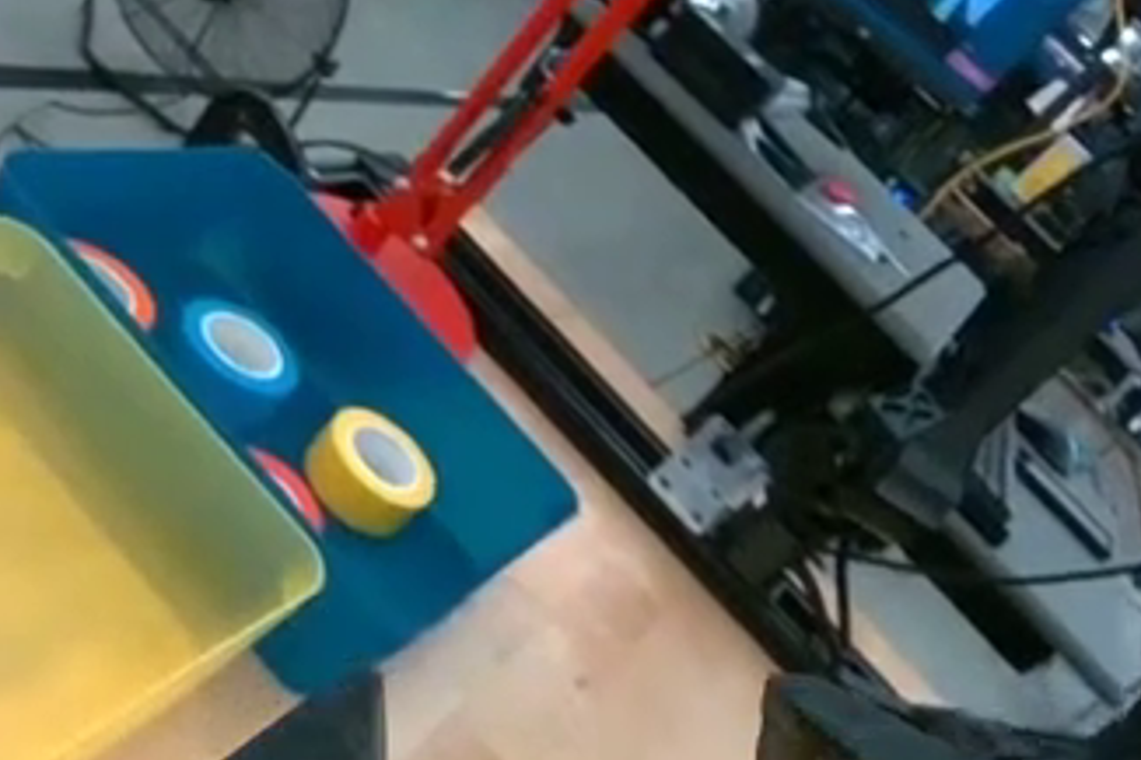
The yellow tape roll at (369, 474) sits 53.2 cm from the camera.
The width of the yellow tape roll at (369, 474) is 5.8 cm.
